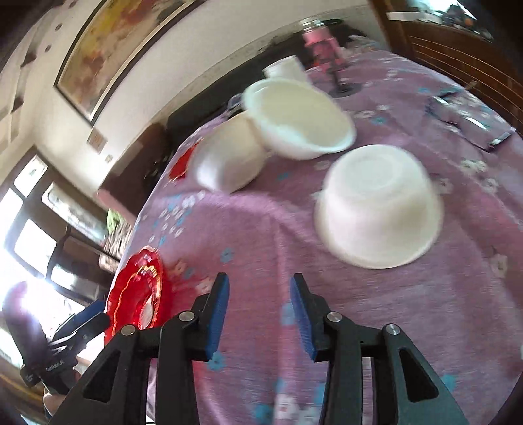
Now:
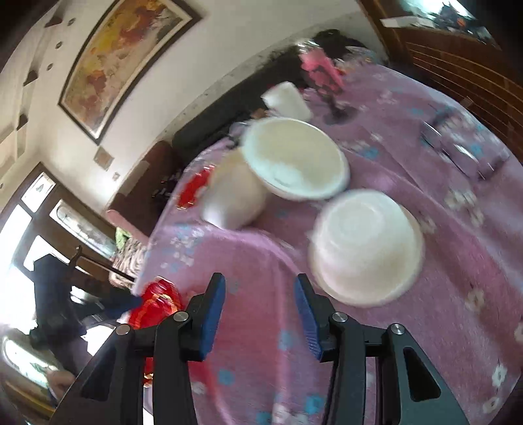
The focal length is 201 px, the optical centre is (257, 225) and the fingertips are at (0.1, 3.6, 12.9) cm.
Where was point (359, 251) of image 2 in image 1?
[372, 209]
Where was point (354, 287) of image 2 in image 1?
[368, 248]
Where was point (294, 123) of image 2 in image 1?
[297, 85]
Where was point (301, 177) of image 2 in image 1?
[306, 136]
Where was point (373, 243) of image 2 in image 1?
[388, 199]
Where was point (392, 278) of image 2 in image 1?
[411, 237]
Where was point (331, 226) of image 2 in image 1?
[341, 181]
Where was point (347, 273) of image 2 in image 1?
[359, 232]
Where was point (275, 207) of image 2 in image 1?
[275, 171]
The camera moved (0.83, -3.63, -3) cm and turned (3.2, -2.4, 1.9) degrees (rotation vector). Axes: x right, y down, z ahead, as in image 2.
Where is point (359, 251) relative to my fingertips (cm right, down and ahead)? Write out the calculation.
In image 1: (372, 209)
Lens distortion: too large to triangulate
Estimated depth: about 15.6 cm
Right of the camera: about 8.7 cm
Down from the camera: about 2.3 cm
From the fingertips = (right, down, depth) - fingertips = (8.7, 2.3, 15.6) - (0.1, 3.6, 12.9) = (8.6, -1.3, 2.7) cm
Between the fingers? no
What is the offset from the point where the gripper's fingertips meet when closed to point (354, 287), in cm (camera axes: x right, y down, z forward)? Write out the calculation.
In image 1: (368, 248)
Lens distortion: too large to triangulate
Estimated depth: about 16.7 cm
Right of the camera: about 9.1 cm
Down from the camera: about 5.8 cm
From the fingertips = (right, down, depth) - fingertips = (9.1, 5.8, 16.7) - (0.1, 3.6, 12.9) = (9.0, 2.2, 3.8) cm
Between the fingers? no
